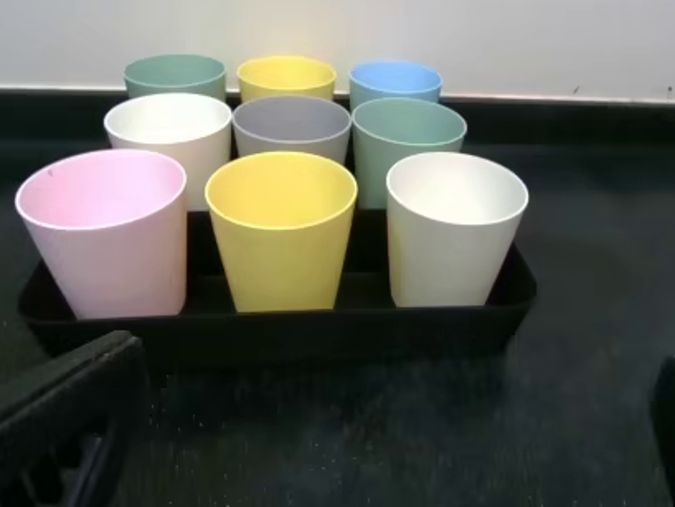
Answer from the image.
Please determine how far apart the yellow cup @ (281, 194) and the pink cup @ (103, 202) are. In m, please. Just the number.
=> 0.096
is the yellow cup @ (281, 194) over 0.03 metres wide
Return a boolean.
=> true
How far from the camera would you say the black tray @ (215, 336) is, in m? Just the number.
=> 0.264
